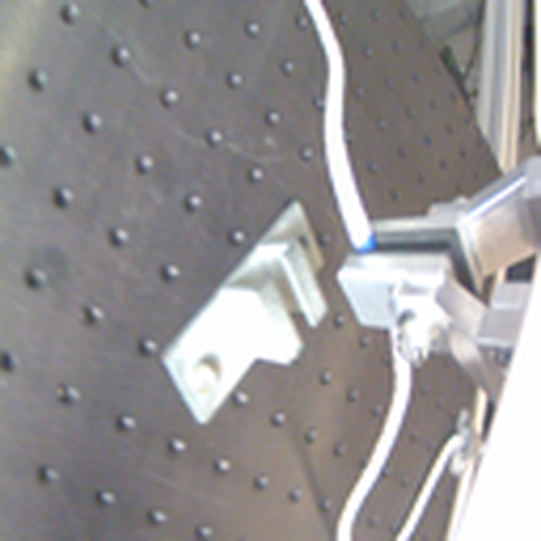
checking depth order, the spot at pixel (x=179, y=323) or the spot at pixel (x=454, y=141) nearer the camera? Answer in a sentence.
Comparing the spot at pixel (x=179, y=323) and the spot at pixel (x=454, y=141), the smaller distance from the camera belongs to the spot at pixel (x=179, y=323).
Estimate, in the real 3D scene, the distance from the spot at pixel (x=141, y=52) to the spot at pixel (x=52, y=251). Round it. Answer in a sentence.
The segment joining the spot at pixel (x=141, y=52) and the spot at pixel (x=52, y=251) has a length of 7 centimetres.
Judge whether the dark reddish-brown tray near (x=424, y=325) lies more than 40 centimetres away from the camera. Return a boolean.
No dark reddish-brown tray in view, so I can't say.
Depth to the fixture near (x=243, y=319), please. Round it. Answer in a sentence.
The fixture near (x=243, y=319) lies at roughly 19 centimetres from the camera.
